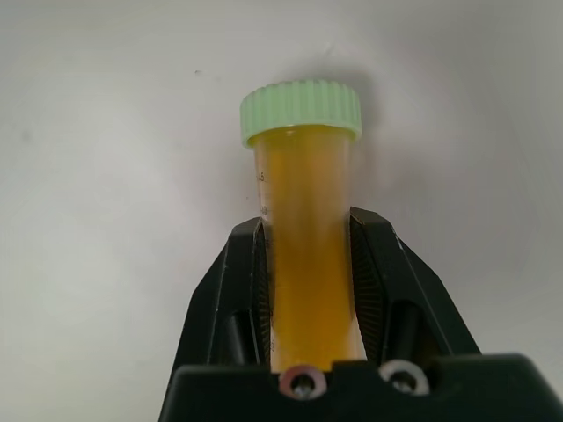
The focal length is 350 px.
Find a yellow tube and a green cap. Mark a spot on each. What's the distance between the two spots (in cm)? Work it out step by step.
Yellow tube: pixel (306, 256), depth ≈ 8.5 cm
Green cap: pixel (301, 108), depth ≈ 8.2 cm
Difference in the image plane ≈ 3.5 cm
Depth difference = 8.5 - 8.2 = 0.3 cm
Total distance = √(difference in the image plane² + depth difference²) = √(3.5² + 0.3²) = 3.5 cm
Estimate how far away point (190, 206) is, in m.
0.12
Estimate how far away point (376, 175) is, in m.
0.10
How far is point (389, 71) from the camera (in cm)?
10.9
